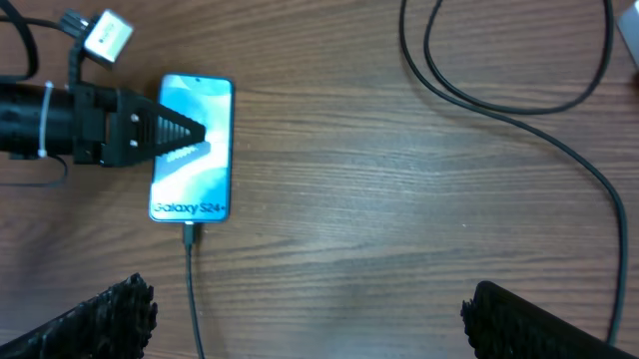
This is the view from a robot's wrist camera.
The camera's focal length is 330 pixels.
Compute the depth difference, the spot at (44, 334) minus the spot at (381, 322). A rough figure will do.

Approx. -24 centimeters

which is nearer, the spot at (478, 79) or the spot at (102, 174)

The spot at (478, 79)

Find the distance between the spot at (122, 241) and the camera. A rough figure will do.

Approx. 36 centimeters

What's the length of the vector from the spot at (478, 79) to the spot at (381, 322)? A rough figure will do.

Approx. 25 centimeters

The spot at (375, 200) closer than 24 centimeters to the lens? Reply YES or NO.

NO

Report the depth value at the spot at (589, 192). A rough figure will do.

Approx. 29 centimeters

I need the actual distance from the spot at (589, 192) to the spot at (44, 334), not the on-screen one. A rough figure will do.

Approx. 37 centimeters

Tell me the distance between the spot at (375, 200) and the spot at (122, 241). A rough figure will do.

Approx. 28 centimeters

